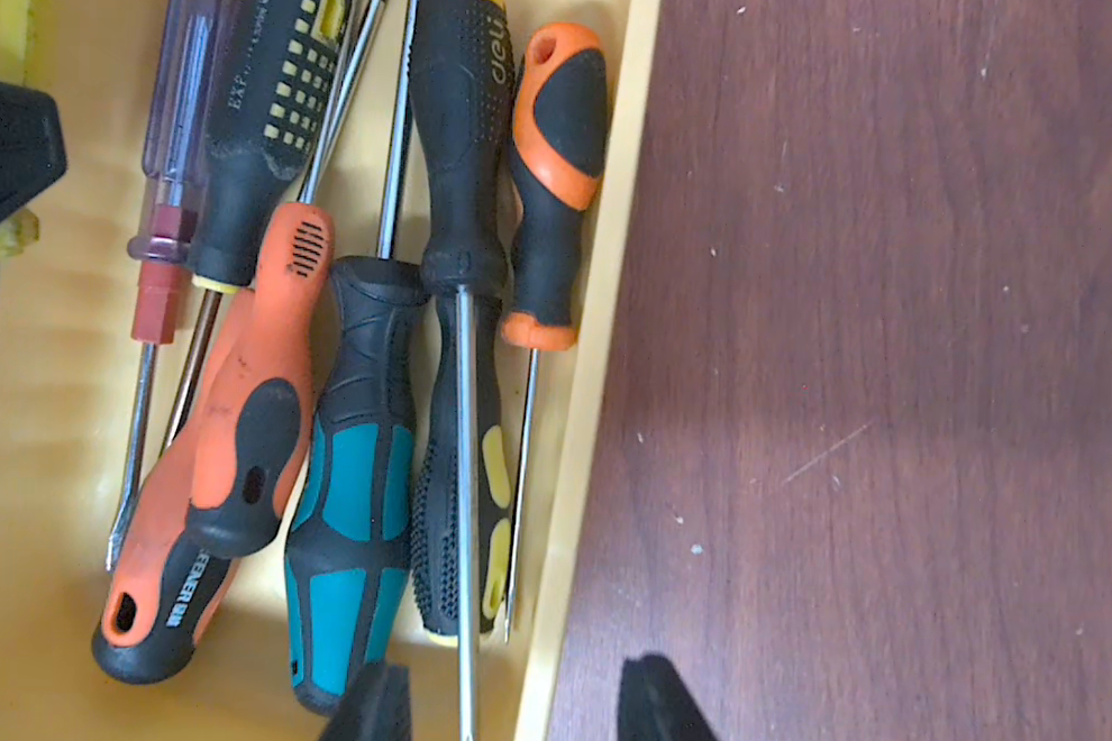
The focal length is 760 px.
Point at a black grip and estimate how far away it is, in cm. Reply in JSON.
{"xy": [267, 99], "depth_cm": 20.3}
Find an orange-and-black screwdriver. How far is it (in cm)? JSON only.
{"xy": [559, 122], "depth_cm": 18.7}
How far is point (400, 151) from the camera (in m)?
0.208
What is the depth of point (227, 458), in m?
0.178
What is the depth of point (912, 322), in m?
0.196
